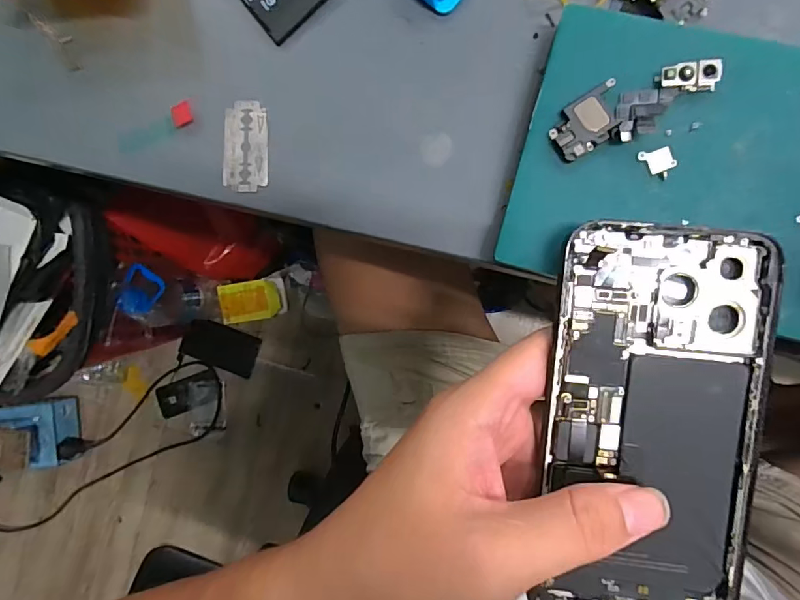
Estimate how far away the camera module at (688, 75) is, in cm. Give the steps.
Opposite edges: (654, 79), (722, 76)
Real size ≈ 2.6 cm
Apparent size = sqrt((722 - 654)^2 + (79 - 76)^2) = 68 px
Focal length ≈ 470 px
Depth = focal length * real size / apparent size = 470 * 2.6 / 68 = 18.0 cm
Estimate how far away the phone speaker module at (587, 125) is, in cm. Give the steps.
Opposite edges: (614, 78), (564, 160)
Real size ≈ 3.8 cm
Apparent size = sqrt((614 - 564)^2 + (160 - 78)^2) = 96 px
Depth = focal length * real size / apparent size = 470 * 3.8 / 96 = 18.6 cm
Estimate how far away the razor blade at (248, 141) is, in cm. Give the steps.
Opposite edges: (245, 100), (245, 193)
Real size ≈ 4.3 cm
Apparent size = 193 - 100 = 93 px
Depth = focal length * real size / apparent size = 470 * 4.3 / 93 = 21.7 cm
